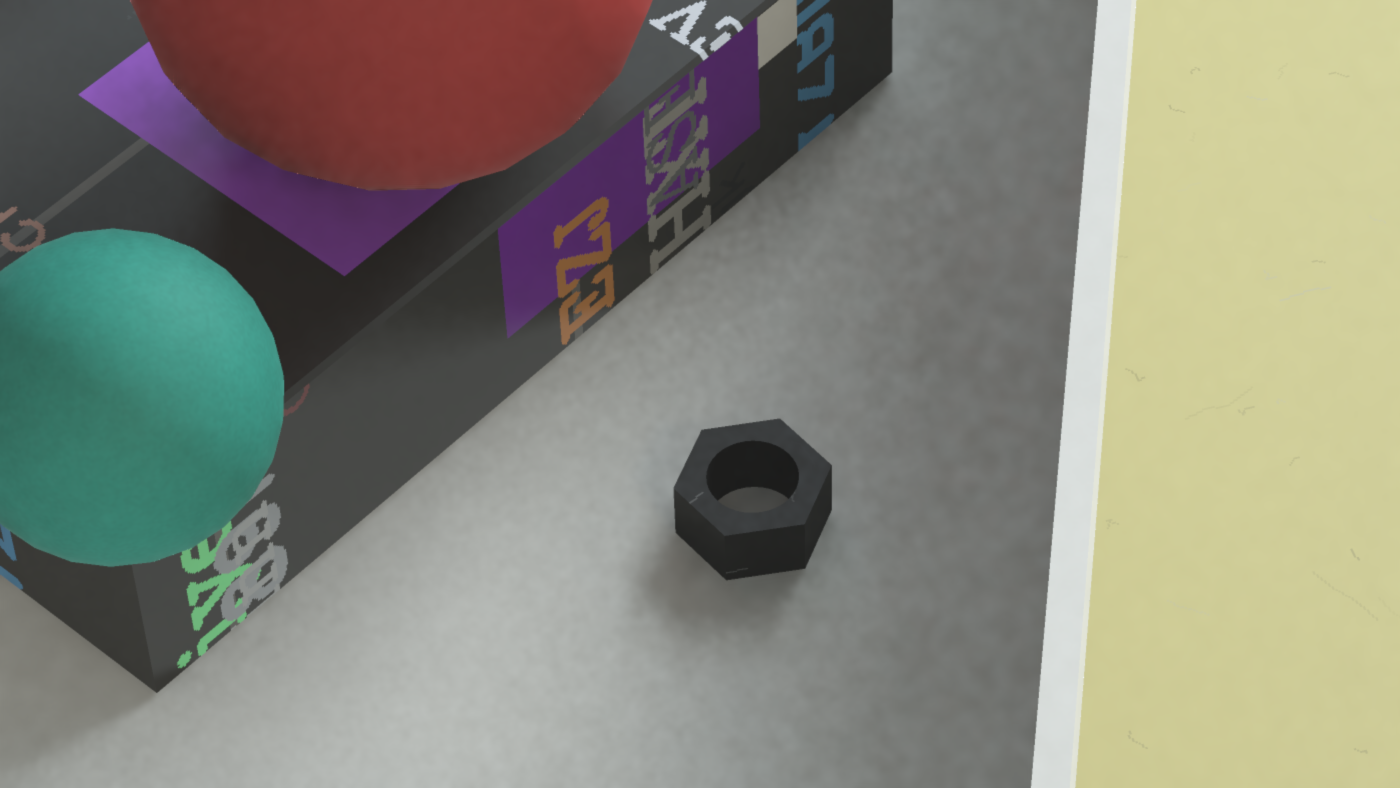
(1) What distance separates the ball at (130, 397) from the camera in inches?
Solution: I'd say 21.9 inches.
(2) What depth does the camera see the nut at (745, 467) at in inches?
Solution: I'd estimate 25.0 inches.
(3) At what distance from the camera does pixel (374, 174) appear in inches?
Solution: About 23.5 inches.
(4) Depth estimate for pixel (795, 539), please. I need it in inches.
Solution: Looks like 24.5 inches.
